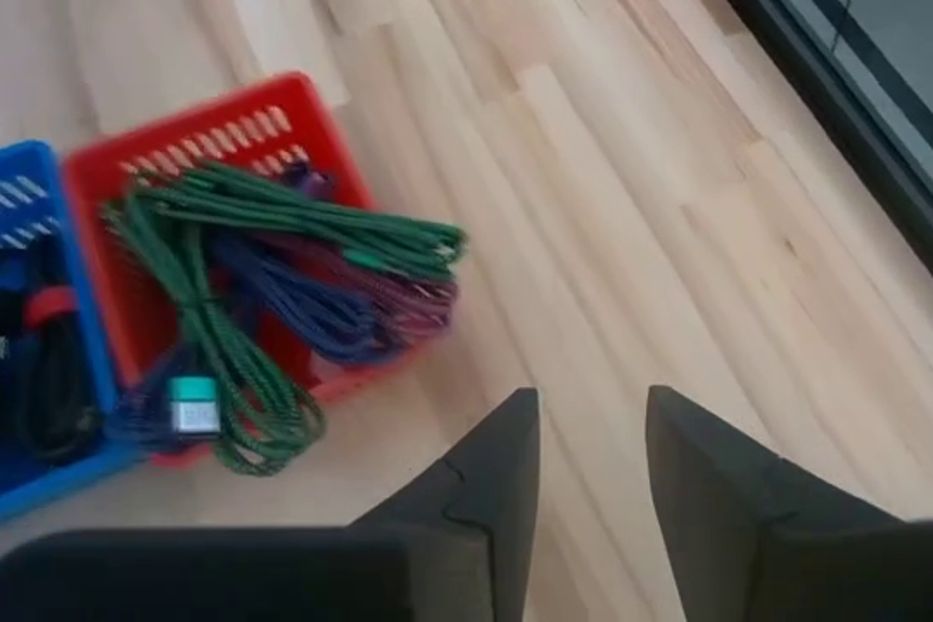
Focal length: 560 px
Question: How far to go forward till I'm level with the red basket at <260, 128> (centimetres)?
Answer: 19.3 cm

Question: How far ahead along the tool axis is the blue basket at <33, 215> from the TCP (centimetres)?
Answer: 16.8 cm

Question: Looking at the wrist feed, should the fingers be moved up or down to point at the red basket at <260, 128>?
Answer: Up

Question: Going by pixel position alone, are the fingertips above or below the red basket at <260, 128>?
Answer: Below

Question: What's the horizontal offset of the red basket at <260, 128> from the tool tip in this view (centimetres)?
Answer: Left by 15.1 cm

